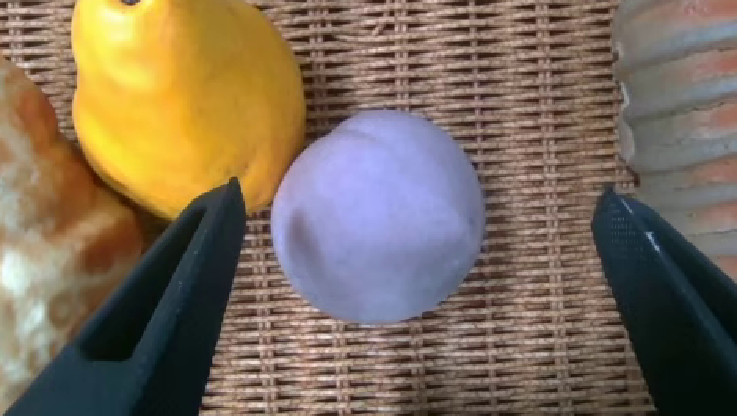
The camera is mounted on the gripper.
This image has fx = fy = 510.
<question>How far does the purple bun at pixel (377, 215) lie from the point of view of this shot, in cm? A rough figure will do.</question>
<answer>I'd say 14 cm.</answer>
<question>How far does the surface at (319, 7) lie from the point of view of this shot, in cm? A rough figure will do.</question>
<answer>I'd say 20 cm.</answer>
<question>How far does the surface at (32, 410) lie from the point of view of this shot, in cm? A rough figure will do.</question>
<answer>I'd say 8 cm.</answer>
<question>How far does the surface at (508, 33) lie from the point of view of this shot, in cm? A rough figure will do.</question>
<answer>I'd say 20 cm.</answer>
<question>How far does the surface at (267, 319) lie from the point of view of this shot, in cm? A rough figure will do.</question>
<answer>I'd say 19 cm.</answer>
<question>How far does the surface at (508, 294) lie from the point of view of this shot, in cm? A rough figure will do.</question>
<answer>I'd say 19 cm.</answer>
